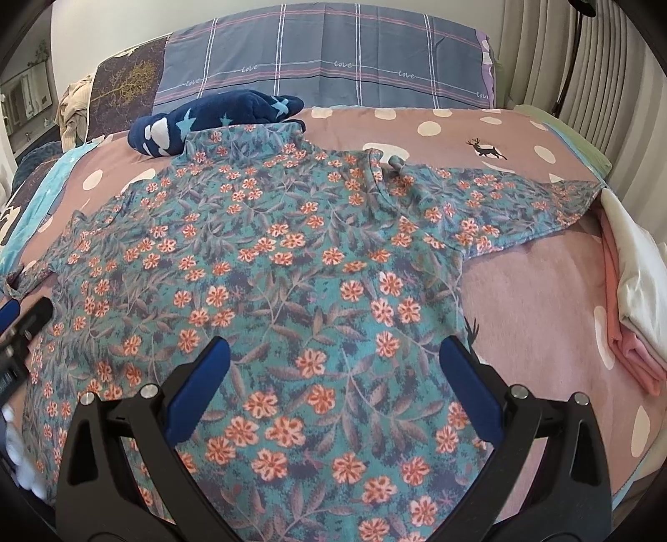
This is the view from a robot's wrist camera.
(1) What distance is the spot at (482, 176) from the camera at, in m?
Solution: 0.281 m
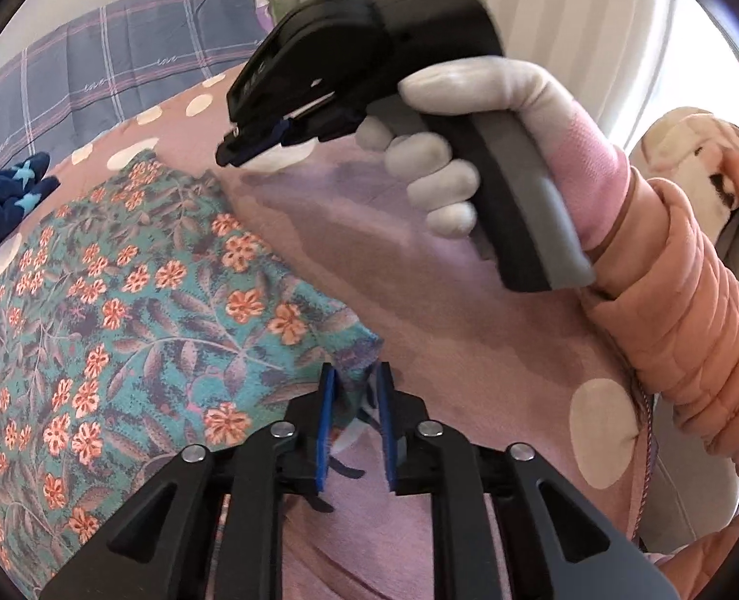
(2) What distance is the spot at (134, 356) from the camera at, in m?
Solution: 0.110 m
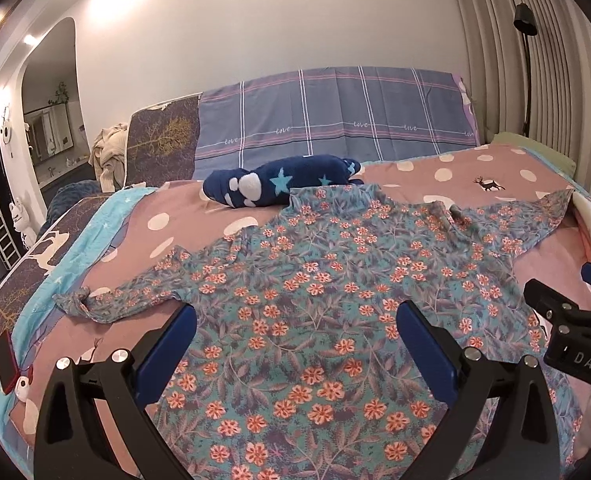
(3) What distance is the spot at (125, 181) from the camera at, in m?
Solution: 1.060 m
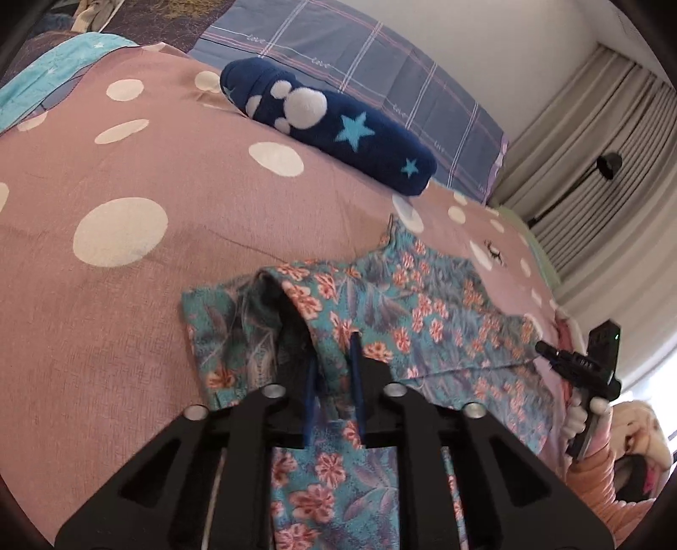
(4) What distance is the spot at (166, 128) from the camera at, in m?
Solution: 0.208 m
